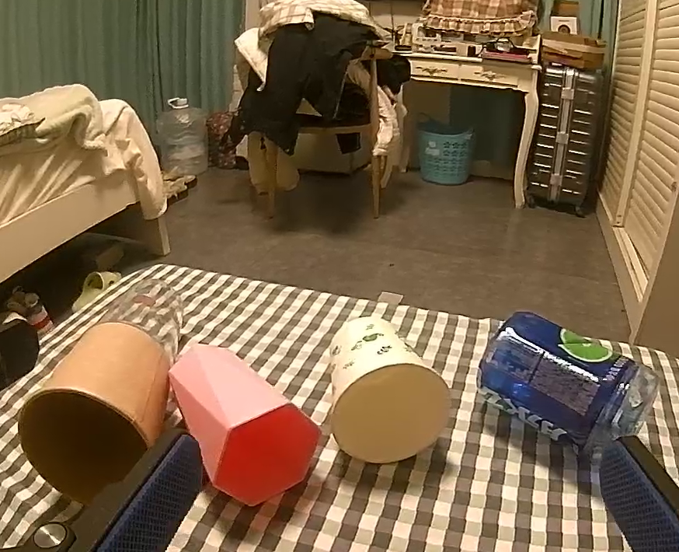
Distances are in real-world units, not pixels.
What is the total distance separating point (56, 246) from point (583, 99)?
7.107ft

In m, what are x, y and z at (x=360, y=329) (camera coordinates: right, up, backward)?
(0.014, -0.035, -0.311)

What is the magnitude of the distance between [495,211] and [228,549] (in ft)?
6.967

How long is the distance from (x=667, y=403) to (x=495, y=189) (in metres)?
2.298

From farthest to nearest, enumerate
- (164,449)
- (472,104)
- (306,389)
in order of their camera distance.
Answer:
(472,104)
(306,389)
(164,449)

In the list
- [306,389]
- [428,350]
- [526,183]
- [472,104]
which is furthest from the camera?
[472,104]

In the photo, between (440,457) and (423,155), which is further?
(423,155)

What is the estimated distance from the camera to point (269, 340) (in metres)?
0.393

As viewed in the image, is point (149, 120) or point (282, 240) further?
point (149, 120)

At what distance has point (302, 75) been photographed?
60.02 inches

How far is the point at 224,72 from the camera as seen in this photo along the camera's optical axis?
3104mm

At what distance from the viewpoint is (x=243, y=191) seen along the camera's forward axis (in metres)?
2.412

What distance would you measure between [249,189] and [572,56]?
5.653 ft

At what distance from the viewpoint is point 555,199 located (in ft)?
7.019

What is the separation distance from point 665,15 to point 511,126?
45.93 inches

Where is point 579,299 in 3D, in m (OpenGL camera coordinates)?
(0.786, -0.074, -1.439)

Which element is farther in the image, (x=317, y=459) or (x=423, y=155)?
(x=423, y=155)

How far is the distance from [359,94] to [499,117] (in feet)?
3.307

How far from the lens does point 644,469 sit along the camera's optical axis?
7.8cm

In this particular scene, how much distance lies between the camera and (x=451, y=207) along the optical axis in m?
2.188

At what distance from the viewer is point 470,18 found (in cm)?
213.2

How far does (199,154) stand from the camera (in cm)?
271.4

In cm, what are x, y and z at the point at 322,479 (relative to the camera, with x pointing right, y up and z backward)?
(-1.2, -11.9, -26.6)
